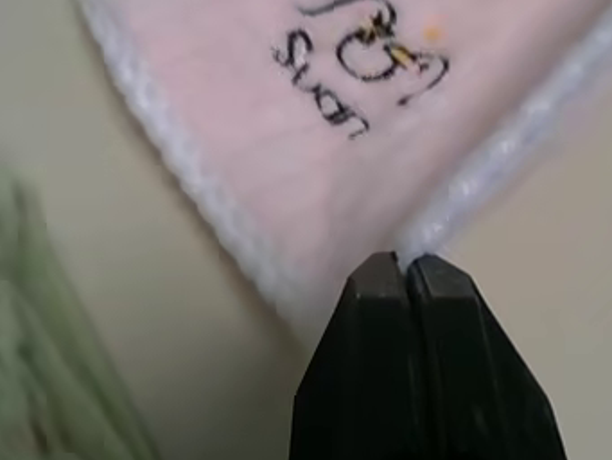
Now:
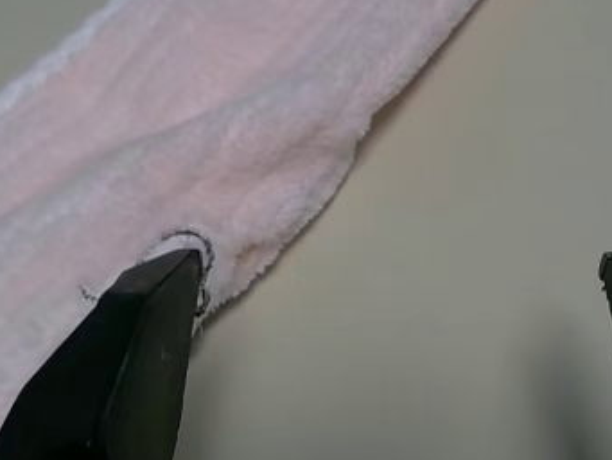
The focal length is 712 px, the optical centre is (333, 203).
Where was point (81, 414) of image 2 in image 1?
on the gripper
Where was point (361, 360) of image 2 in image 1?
out of view
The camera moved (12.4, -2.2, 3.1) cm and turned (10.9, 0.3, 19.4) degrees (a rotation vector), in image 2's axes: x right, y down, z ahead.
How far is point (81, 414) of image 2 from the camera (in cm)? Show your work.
Match in image 1: it moves with the camera, so can't triangulate
Depth by eye ≈ 7.7 cm
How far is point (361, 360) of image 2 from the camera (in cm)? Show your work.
Match in image 1: out of view, so can't triangulate
Depth by eye ≈ 16.3 cm
